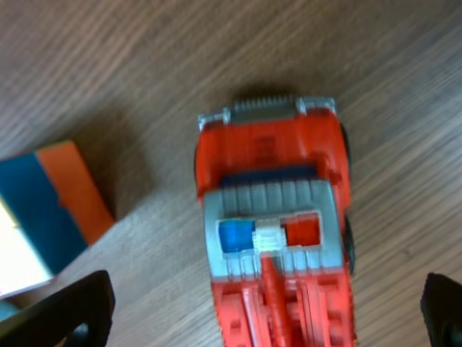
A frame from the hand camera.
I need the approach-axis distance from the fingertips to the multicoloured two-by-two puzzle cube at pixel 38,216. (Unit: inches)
1.3
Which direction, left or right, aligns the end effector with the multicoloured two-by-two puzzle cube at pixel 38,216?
left
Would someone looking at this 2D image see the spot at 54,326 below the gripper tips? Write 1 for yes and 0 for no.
1
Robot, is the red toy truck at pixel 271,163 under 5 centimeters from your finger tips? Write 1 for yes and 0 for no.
1
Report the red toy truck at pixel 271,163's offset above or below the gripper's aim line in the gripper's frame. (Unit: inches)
1.2 up
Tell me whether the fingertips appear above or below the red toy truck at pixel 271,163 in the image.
below
